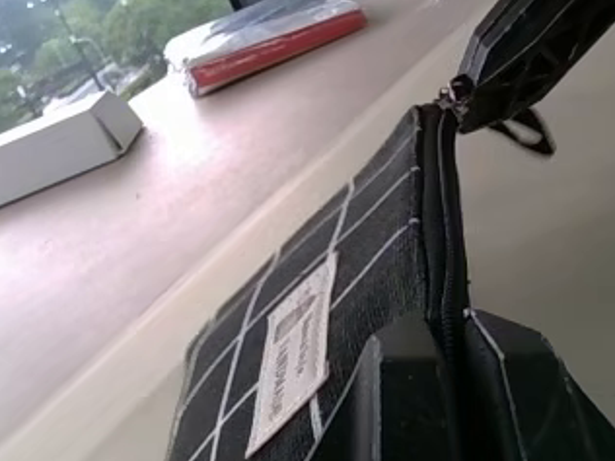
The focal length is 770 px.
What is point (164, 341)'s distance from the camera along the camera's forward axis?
286 millimetres

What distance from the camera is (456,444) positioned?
0.215ft

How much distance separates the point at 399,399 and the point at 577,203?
0.645 ft

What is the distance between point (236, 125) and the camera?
514 mm

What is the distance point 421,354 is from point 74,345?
0.865ft

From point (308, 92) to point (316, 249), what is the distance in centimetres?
34.6

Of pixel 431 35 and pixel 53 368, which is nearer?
pixel 53 368

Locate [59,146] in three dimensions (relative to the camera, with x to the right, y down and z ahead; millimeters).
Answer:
(-171, -57, 559)

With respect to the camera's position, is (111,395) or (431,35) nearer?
(111,395)

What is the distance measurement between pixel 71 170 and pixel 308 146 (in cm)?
22.2

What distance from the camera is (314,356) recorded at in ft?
0.464

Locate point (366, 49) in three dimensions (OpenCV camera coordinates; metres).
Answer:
(0.042, -0.125, 0.546)

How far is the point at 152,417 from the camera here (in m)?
0.243

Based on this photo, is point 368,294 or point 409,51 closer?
point 368,294

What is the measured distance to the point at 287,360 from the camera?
151 mm

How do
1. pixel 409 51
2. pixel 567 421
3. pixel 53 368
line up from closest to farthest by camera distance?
pixel 567 421 < pixel 53 368 < pixel 409 51

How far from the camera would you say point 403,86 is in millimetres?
436

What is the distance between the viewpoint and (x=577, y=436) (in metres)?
0.066

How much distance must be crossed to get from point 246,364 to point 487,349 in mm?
96

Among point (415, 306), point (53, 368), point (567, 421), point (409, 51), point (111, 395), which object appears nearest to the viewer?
point (567, 421)

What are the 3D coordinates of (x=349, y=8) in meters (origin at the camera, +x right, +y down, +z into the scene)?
(0.033, -0.172, 0.618)

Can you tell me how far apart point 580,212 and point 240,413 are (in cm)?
14.0

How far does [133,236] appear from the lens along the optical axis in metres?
0.404
